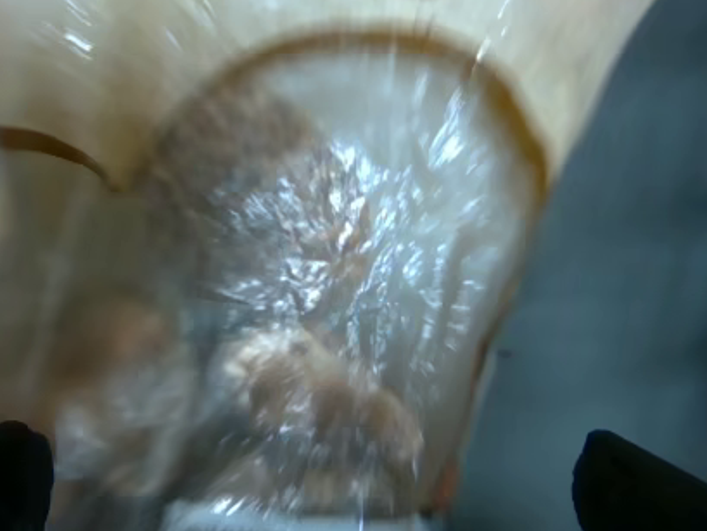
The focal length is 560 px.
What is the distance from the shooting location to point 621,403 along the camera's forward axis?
5.39 inches

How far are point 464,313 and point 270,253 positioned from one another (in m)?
0.04

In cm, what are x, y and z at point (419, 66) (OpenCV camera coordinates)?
(1.4, -4.3, 12.1)

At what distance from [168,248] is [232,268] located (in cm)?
1.5

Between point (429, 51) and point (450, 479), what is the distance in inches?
3.86

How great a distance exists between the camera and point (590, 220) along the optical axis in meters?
0.13

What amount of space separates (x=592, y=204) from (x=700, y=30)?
0.04 m

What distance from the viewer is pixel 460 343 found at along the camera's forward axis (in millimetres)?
129

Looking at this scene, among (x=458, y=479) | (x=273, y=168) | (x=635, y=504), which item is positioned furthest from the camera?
(x=458, y=479)

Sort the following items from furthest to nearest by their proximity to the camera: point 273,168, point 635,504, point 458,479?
point 458,479 > point 273,168 > point 635,504

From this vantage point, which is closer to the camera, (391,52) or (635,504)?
(635,504)

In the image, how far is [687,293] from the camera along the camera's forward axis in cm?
13.3

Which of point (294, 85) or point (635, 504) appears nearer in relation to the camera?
point (635, 504)

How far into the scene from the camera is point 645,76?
0.418 ft

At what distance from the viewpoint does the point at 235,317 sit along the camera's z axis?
11.9cm

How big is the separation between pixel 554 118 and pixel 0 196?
12.7cm

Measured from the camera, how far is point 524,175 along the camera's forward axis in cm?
12.8

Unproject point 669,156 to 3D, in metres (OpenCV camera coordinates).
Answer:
(0.070, -0.024, 0.130)

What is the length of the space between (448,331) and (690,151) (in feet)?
0.22

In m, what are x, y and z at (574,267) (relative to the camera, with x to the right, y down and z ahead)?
(0.050, 0.000, 0.132)

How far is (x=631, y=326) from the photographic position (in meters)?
0.13

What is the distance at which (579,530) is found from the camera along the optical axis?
0.467ft

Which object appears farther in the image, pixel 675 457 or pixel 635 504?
pixel 675 457
